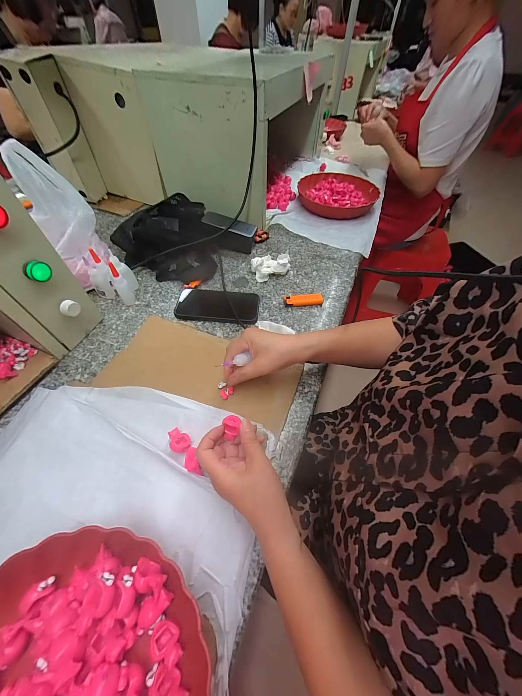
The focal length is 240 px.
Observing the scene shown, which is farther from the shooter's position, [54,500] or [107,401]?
[107,401]

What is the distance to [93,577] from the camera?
22.6 cm

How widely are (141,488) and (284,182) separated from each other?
0.94 m

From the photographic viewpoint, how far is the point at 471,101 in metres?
0.69

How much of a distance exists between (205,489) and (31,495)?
7.80 inches

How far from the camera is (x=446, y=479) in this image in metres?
0.17

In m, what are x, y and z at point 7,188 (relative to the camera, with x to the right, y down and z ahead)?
(-0.301, -0.188, 0.289)

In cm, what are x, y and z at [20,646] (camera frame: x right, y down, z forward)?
(-21.0, 26.1, 21.3)

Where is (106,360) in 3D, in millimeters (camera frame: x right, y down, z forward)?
(-269, 22, 423)

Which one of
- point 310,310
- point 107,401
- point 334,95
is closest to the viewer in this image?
point 107,401

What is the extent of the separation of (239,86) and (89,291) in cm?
50.6

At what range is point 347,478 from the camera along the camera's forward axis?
0.801ft

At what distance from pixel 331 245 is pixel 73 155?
0.73 metres

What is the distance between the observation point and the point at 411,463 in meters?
0.20

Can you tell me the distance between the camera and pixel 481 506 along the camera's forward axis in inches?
5.18

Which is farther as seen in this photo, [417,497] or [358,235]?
[358,235]

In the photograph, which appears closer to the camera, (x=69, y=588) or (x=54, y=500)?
(x=69, y=588)

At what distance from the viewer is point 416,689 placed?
15.2 cm

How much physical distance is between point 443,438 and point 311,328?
318mm

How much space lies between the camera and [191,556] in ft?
0.86

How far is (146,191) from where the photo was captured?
77.7 centimetres

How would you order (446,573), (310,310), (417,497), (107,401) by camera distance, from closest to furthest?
(446,573)
(417,497)
(107,401)
(310,310)

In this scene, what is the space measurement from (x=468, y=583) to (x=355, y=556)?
0.308ft
